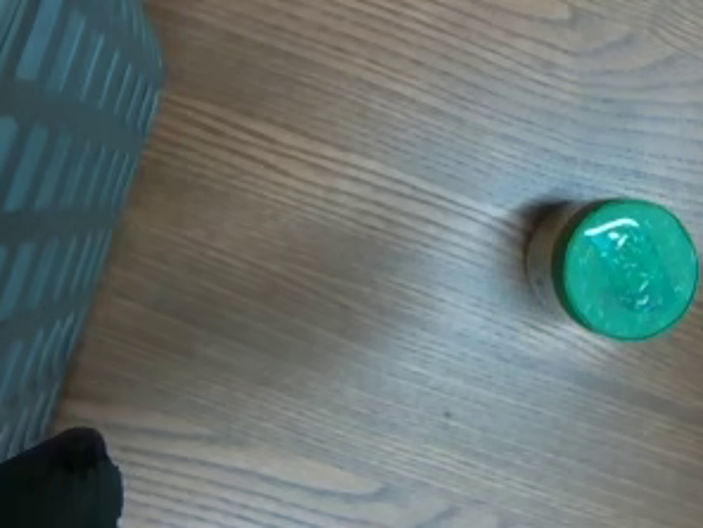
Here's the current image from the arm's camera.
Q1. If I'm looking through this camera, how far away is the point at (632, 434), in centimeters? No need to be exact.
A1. I'd say 43 cm.

